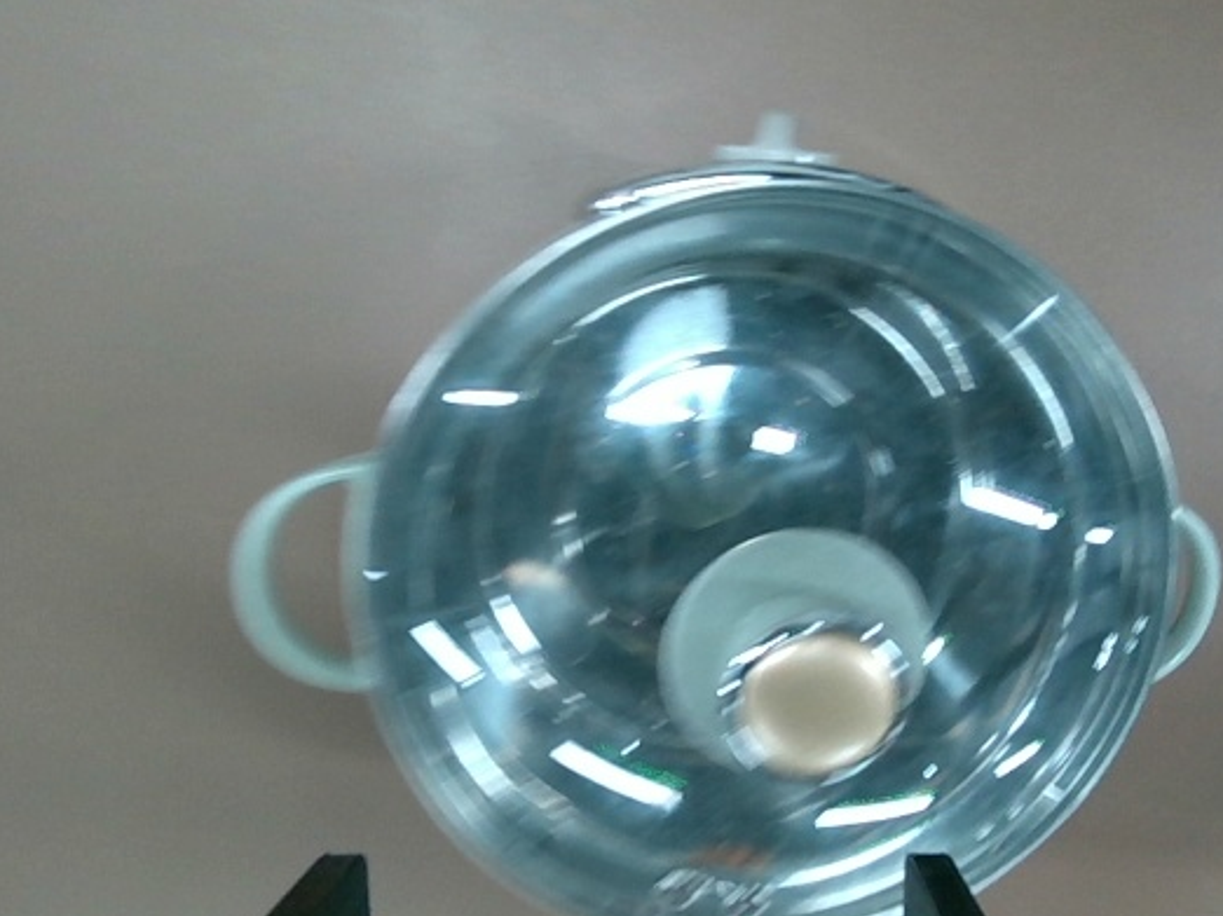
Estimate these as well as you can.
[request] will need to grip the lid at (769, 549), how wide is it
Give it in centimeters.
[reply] 25.6 centimeters
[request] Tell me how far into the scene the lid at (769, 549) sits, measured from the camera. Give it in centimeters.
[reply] 23.2 centimeters
